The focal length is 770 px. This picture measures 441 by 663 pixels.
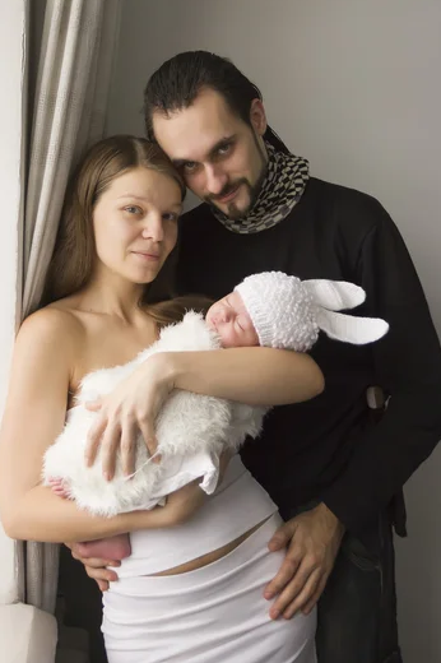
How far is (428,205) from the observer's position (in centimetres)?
226

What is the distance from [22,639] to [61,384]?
19.2 inches

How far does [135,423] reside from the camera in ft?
4.28

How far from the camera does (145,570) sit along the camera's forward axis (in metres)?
1.43

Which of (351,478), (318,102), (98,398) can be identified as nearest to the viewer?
(98,398)

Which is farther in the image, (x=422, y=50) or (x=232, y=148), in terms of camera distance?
(x=422, y=50)

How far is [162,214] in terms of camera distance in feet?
5.28

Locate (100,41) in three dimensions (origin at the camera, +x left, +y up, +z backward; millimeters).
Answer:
(257, 618, -1658)

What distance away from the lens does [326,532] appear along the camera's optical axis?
64.4 inches

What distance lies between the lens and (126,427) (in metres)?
1.28

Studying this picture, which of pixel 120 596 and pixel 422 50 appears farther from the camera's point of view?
pixel 422 50

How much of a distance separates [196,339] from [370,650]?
79 cm

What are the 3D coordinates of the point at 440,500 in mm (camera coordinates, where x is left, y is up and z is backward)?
(-669, -514, -2345)

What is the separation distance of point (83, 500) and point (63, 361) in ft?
0.90

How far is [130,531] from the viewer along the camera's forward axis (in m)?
1.41

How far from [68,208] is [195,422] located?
1.87 feet

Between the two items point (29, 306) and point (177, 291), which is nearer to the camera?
point (29, 306)

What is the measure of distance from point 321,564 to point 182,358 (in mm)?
556

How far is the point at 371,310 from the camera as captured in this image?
1776mm

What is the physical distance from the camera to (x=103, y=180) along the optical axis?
1.59m

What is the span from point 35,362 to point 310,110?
3.87ft

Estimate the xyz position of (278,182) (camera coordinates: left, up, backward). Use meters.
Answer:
(-0.14, 0.35, -1.85)

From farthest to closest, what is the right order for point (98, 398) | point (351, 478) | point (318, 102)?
point (318, 102) → point (351, 478) → point (98, 398)
